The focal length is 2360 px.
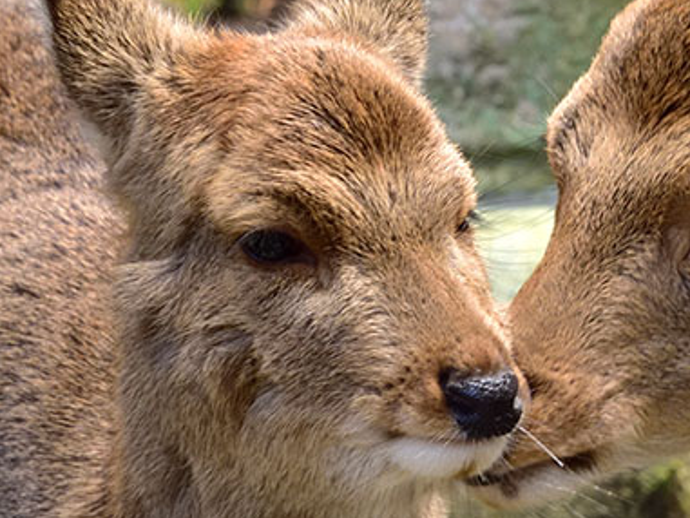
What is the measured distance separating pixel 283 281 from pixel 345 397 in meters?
0.25

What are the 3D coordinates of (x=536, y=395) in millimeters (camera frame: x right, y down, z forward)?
(333, 237, 4098)

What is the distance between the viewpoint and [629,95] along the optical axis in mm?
4239

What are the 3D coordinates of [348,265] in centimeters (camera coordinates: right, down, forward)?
(1, 1, 416)

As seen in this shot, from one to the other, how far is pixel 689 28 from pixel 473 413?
0.84 meters

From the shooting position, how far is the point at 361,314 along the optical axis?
4096mm

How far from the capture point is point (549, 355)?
4132 mm

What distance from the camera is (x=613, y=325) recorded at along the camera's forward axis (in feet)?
13.6

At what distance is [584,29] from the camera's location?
8.13 metres

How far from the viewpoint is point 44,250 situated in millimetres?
5354

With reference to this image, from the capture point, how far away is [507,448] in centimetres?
402

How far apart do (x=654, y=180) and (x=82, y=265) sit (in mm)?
1639

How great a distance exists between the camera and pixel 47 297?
5.25m

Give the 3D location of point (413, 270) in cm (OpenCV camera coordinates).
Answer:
(12, 2, 415)

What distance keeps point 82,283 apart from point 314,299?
1.23 m

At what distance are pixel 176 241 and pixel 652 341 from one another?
91 centimetres

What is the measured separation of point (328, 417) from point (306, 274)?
26 centimetres

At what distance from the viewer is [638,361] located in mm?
4140
